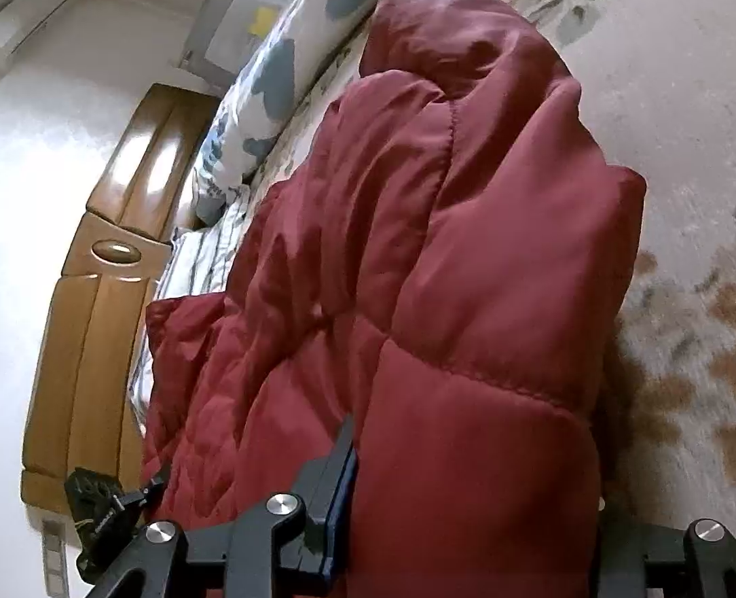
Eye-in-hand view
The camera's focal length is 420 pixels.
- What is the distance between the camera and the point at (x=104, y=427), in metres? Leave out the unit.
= 1.097
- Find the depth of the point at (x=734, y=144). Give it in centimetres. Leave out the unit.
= 11.7
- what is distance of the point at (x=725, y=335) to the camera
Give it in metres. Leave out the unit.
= 0.109
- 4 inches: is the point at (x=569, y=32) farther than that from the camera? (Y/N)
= Y
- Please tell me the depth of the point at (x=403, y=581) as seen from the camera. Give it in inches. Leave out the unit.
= 2.9
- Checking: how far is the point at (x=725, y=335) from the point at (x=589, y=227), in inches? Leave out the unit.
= 3.6
